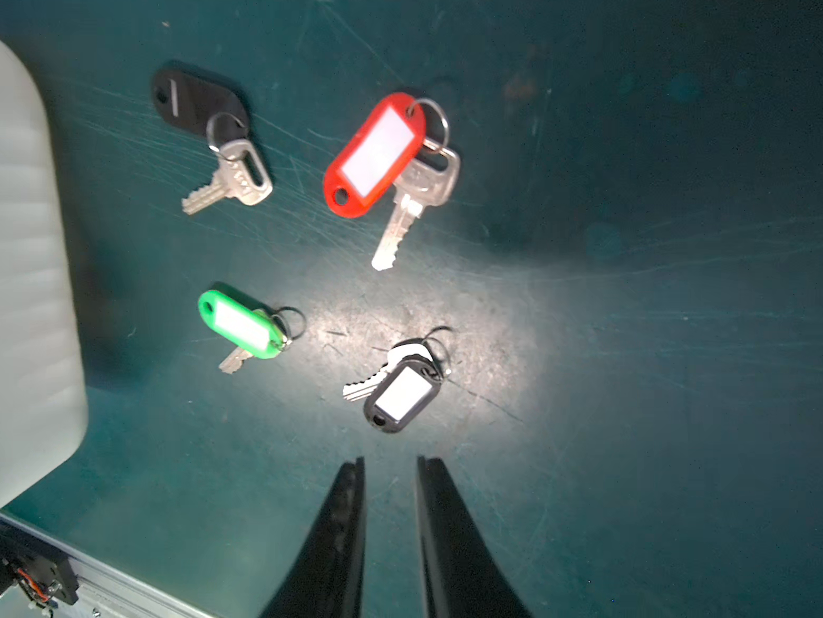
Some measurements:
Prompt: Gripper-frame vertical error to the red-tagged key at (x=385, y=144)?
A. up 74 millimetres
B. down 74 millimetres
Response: A

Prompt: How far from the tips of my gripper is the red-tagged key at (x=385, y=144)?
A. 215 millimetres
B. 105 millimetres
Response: B

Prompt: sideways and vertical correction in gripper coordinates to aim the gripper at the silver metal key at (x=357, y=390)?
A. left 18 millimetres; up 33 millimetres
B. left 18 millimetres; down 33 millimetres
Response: B

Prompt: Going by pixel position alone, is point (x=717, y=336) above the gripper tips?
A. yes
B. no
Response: A

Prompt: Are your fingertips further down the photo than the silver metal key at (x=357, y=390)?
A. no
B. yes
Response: B

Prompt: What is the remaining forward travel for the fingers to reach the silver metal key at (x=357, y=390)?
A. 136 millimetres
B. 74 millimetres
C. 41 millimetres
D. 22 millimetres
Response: B

